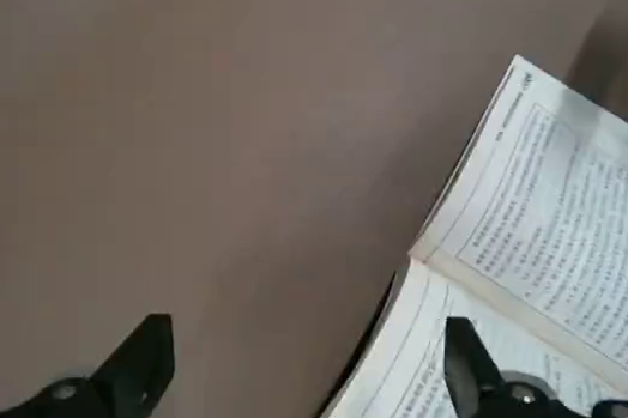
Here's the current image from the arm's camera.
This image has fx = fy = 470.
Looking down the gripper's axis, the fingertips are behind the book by 12 cm.
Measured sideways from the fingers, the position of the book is 15 cm right.
